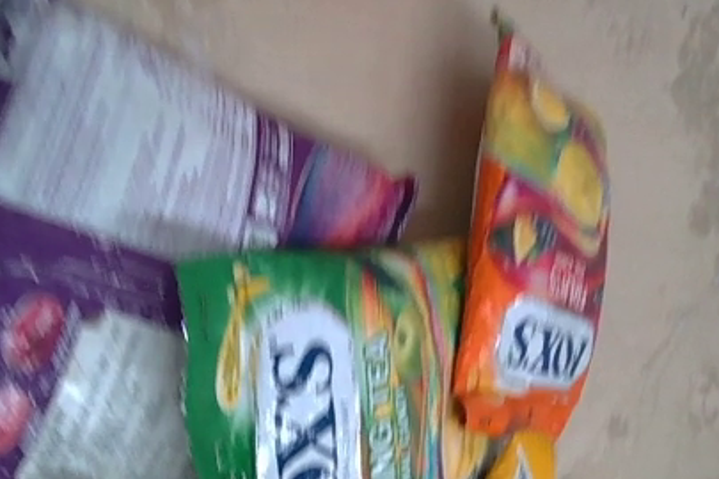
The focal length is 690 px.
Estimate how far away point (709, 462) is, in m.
0.487
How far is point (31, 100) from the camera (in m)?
0.162
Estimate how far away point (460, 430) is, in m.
0.252
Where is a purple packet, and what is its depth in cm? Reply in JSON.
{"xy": [54, 160], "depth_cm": 16.4}
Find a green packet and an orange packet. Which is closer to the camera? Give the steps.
Green packet: at (334, 447), depth ≈ 20.6 cm
Orange packet: at (538, 231), depth ≈ 27.1 cm
Depths: 20.6 < 27.1
Closer to the camera: green packet
